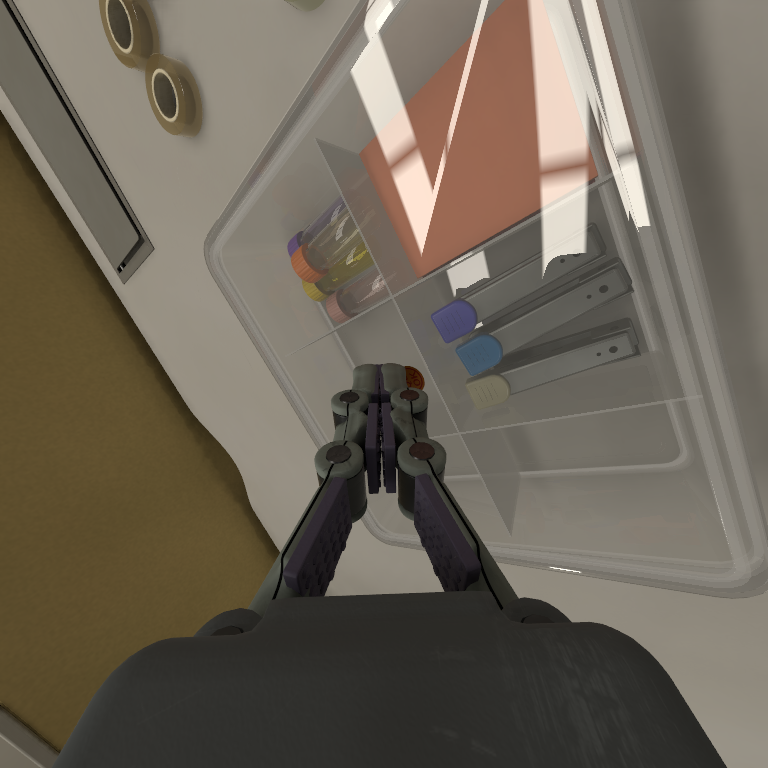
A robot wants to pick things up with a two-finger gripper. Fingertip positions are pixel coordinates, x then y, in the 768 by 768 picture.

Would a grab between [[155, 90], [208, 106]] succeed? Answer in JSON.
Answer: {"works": true}

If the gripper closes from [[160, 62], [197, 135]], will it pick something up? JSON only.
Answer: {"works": true}

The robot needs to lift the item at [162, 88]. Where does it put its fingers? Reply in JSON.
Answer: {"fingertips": [[172, 51], [186, 142]]}

